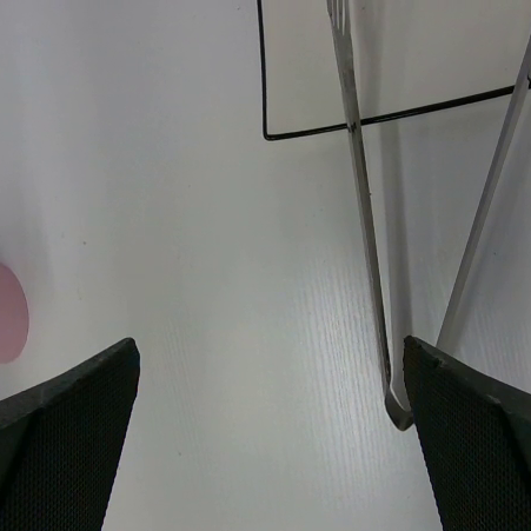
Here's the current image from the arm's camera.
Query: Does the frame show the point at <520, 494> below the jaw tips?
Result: yes
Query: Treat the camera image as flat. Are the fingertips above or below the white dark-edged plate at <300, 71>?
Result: below
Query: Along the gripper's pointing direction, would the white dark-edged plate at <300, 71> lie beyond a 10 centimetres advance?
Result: yes
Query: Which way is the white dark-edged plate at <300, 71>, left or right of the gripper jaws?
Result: right
